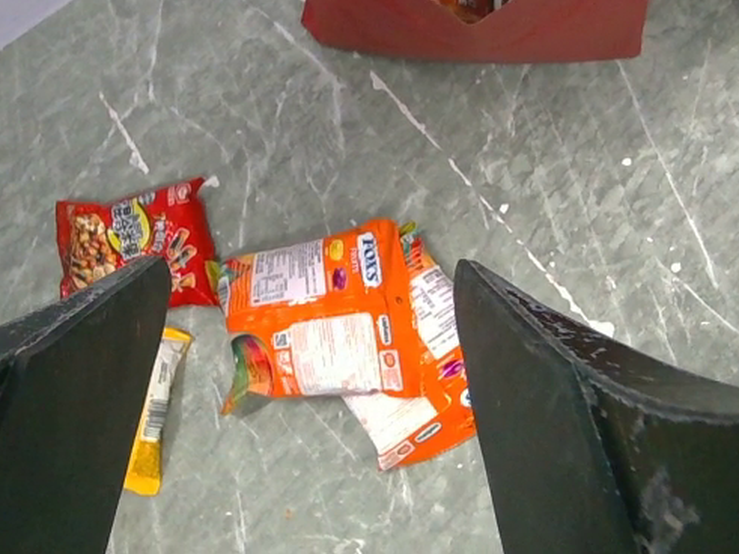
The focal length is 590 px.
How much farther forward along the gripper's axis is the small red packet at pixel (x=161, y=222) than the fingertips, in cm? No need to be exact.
23 cm
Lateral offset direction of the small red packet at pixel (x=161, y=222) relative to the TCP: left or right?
left
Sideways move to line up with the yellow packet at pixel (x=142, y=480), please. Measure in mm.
left 153 mm
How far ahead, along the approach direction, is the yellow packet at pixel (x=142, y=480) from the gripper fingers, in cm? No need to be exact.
4 cm
